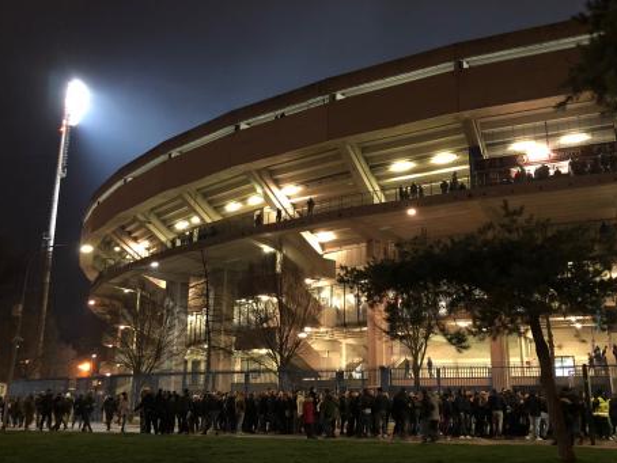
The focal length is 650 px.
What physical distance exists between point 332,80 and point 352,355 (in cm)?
1862

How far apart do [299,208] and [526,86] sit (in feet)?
52.7

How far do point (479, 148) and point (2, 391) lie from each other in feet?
117

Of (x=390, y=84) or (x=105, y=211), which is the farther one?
(x=105, y=211)

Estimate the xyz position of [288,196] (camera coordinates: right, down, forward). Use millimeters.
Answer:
(-1185, -2147, 39432)

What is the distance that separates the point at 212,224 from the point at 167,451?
29549 millimetres

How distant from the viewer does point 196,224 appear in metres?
46.4

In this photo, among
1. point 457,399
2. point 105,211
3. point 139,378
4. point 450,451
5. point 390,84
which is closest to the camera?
point 450,451

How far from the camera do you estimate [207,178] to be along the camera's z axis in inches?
1531

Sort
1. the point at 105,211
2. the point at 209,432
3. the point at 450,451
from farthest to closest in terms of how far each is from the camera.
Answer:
the point at 105,211 → the point at 209,432 → the point at 450,451

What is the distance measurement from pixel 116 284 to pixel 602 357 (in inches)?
1451

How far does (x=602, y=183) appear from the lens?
27.9 meters

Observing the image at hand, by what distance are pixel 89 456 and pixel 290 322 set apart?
1975 cm

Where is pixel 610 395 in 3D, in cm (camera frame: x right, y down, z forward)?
(916, 498, 1958)

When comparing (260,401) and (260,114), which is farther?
(260,114)

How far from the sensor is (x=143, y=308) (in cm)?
4191

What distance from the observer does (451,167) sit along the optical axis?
34680 mm

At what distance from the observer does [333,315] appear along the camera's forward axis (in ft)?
127

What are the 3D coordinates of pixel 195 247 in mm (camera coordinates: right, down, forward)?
(-6872, 974, 39899)

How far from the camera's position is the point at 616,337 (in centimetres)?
3272

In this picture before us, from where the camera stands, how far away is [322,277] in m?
38.7

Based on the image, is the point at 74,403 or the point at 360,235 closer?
the point at 74,403

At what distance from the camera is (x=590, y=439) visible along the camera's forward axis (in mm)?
16682
